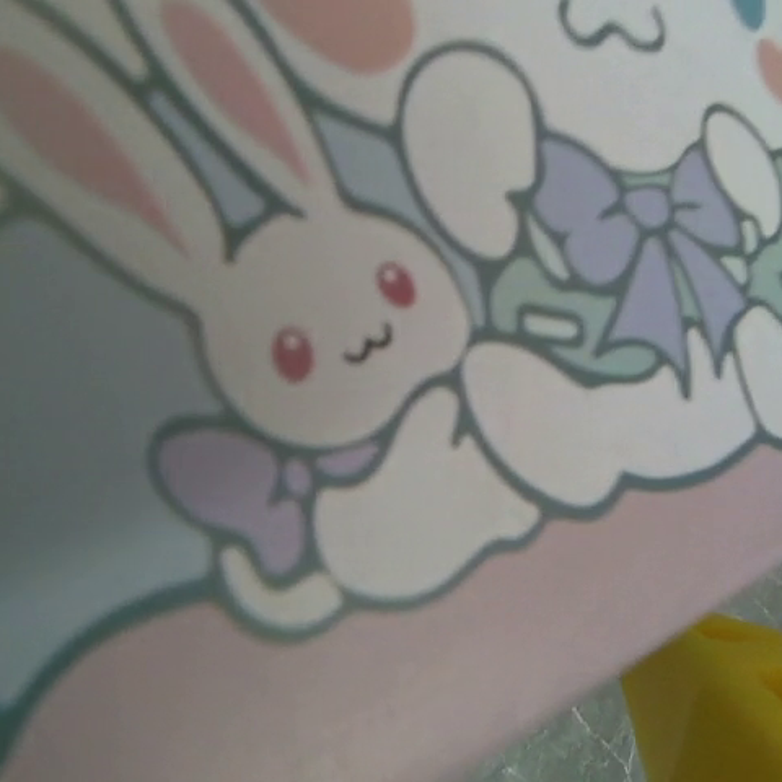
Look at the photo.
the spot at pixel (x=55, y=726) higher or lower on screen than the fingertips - lower
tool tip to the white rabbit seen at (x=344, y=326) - 7.4 centimeters
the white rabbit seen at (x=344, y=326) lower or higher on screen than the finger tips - higher
